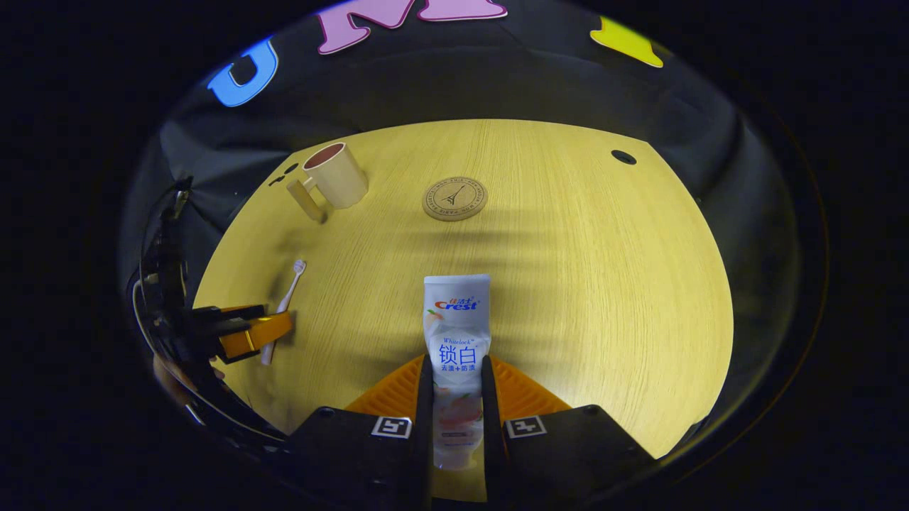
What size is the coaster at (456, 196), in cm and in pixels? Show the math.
Physical span ≈ 9.1 cm
Edges: (423, 199), (486, 199)
Span in the image = 486 - 423 = 63 px
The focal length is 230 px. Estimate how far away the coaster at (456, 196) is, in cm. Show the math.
Depth = focal length · physical span / span in the image = 230 · 9.1 / 63 = 33.2 cm
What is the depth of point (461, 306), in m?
0.138
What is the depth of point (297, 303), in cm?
26.3
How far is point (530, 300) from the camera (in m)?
0.220
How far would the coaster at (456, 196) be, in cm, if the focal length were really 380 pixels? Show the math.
Depth = focal length · physical span / span in the image = 380 · 9.1 / 63 = 54.9 cm
